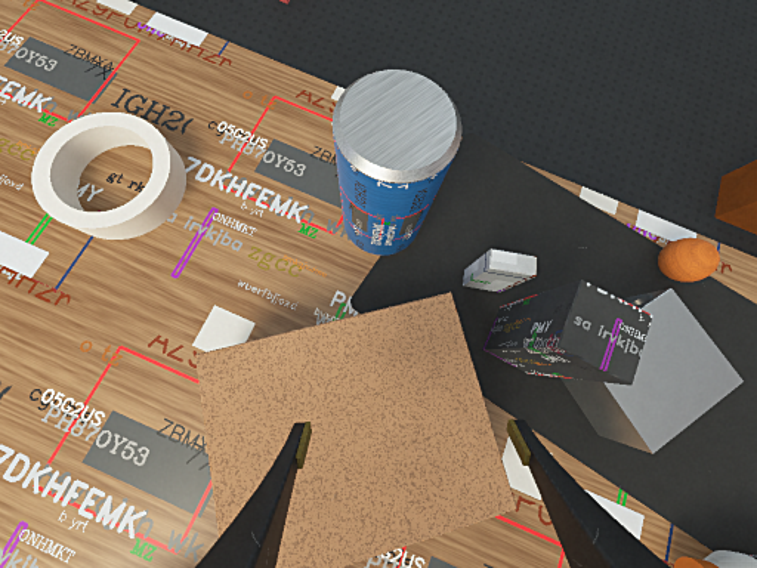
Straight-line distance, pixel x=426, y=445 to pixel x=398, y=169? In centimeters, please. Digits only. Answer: 15.9
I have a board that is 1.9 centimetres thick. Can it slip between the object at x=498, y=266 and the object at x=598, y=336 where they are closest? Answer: no
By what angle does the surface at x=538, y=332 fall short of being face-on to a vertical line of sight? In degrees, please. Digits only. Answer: 90
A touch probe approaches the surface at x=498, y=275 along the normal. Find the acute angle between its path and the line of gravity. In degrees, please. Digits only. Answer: 88
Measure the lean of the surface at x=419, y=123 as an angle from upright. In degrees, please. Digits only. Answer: 90
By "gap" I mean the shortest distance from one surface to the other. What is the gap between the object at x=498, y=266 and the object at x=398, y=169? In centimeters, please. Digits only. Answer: 5.0
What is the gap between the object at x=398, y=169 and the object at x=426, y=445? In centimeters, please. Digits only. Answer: 4.8
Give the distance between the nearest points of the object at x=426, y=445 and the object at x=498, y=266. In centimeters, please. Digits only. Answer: 2.9
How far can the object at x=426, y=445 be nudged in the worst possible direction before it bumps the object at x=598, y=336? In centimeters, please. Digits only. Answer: 2.7
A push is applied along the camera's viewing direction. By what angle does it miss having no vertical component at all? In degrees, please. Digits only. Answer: 77
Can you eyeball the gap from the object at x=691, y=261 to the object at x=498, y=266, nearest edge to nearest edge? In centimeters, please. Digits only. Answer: 13.5
